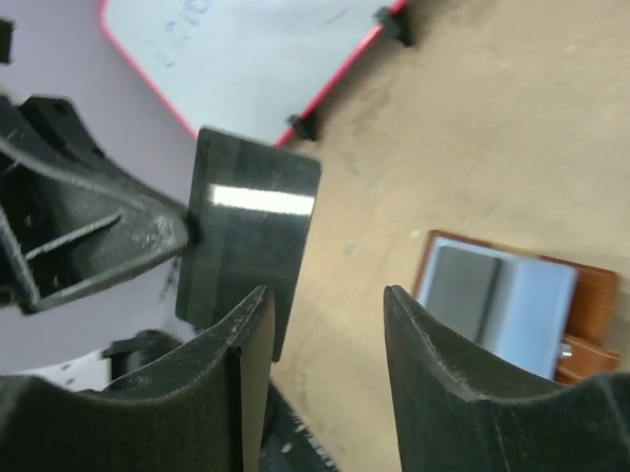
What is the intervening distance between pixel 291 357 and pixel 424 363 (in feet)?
1.418

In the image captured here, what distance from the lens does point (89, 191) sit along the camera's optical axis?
201 millimetres

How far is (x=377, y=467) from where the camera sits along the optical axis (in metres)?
0.377

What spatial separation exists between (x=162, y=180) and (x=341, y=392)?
46.9 centimetres

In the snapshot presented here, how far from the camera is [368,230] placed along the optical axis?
0.441 meters

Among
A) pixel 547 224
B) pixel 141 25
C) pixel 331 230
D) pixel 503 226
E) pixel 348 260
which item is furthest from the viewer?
pixel 141 25

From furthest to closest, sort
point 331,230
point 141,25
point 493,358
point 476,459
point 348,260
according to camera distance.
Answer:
1. point 141,25
2. point 331,230
3. point 348,260
4. point 493,358
5. point 476,459

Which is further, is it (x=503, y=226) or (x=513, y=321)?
(x=503, y=226)

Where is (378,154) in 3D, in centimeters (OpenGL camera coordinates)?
(6.3, 7.9, -45.0)

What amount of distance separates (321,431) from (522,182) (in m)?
0.292

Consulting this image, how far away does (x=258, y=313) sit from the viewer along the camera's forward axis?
11.6 cm

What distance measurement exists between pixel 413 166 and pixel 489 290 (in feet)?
0.472

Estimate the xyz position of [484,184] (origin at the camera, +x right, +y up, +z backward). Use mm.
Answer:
(131, 40, -349)

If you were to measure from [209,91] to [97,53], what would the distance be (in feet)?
0.597

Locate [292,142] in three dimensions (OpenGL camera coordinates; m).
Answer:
(-0.028, 0.117, -0.578)

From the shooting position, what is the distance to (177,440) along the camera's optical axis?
0.186 ft

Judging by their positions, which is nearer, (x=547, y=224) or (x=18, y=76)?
(x=547, y=224)

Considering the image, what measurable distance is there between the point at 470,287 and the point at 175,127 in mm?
548

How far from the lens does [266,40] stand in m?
0.506

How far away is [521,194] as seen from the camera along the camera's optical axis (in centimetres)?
32.3

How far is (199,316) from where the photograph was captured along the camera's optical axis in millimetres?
195

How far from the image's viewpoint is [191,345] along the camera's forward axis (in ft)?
0.315

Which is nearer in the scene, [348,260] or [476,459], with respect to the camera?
[476,459]
